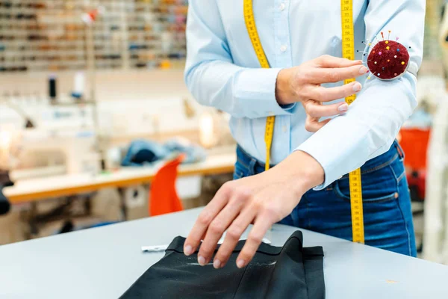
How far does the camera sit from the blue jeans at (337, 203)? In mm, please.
1601 mm.
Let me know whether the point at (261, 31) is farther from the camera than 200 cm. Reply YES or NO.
NO.
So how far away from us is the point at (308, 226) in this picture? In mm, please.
1620 mm.
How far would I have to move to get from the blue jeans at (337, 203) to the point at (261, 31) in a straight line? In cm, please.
38.6 cm.
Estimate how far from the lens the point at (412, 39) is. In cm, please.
146.0 cm.
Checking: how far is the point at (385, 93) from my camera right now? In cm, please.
139.6 cm.
